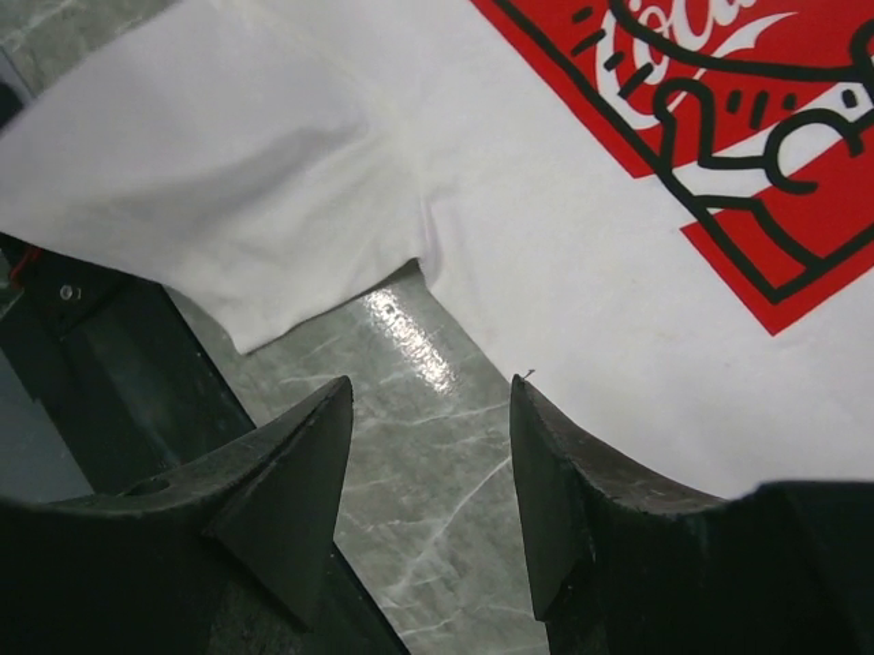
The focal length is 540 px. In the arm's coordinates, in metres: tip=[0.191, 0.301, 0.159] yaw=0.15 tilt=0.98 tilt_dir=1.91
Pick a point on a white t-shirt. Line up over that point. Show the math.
White t-shirt: at (256, 156)
Where the gripper would land: (515, 380)
Error right in the image: about -0.163 m
Error up in the image: about 0.141 m
Image right, in the arm's axes = (cos(yaw), sin(yaw)) = (cos(0.15), sin(0.15)) = (0.989, 0.149)
Image up, in the arm's axes = (-sin(yaw), cos(yaw)) = (-0.149, 0.989)
Move = error right * image right + error up * image up = -0.163 * (0.989, 0.149) + 0.141 * (-0.149, 0.989) = (-0.182, 0.115) m
Target = tip + move = (0.191, 0.301) + (-0.182, 0.115) = (0.009, 0.416) m
Distance to move = sqrt((-0.182)^2 + 0.115^2) = 0.215 m
Lined up before moving (within 0.02 m)? 0.215 >= 0.02, so no
